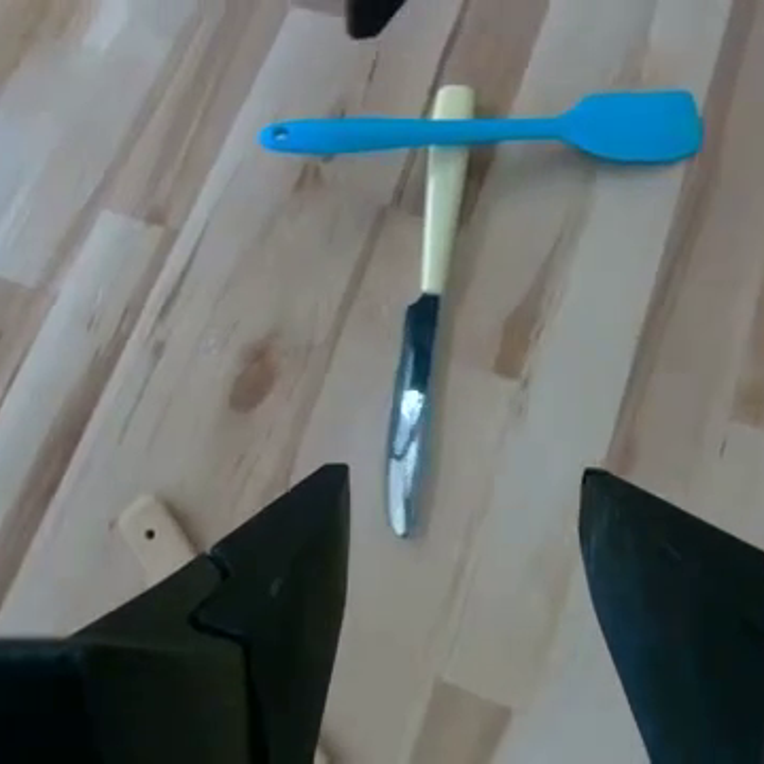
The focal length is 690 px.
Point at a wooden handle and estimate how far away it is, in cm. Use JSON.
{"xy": [446, 166], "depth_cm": 32.4}
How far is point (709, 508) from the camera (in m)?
0.281
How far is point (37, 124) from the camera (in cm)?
36.2
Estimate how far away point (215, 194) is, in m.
0.342
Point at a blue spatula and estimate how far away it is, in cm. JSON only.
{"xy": [627, 126], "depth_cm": 32.7}
